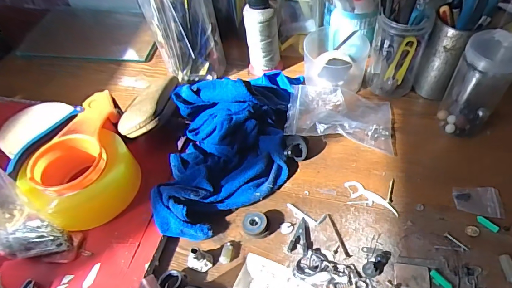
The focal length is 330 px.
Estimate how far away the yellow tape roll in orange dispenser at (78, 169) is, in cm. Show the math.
Endpoints: (120, 110), (29, 205)
Actual span ≈ 16.2 cm
Span in the image = sqrt((120 - 29)^2 + (205 - 110)^2) = 132 px
Distance from the camera = focal length * actual span / span in the image = 330 * 16.2 / 132 = 40.5 cm
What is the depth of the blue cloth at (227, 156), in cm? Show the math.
Endpoints: (204, 79), (204, 240)
Actual span ≈ 21.2 cm
Span in the image = 240 - 79 = 161 px
Distance from the camera = focal length * actual span / span in the image = 330 * 21.2 / 161 = 43.5 cm
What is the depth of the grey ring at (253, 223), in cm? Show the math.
Endpoints: (242, 224), (268, 224)
Actual span ≈ 3.1 cm
Span in the image = 268 - 242 = 26 px
Distance from the camera = focal length * actual span / span in the image = 330 * 3.1 / 26 = 39.3 cm
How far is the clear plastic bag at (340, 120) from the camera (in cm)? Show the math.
Endpoints: (289, 105), (392, 126)
Actual span ≈ 15.1 cm
Span in the image = sqrt((392 - 289)^2 + (126 - 105)^2) = 105 px
Distance from the camera = focal length * actual span / span in the image = 330 * 15.1 / 105 = 47.5 cm
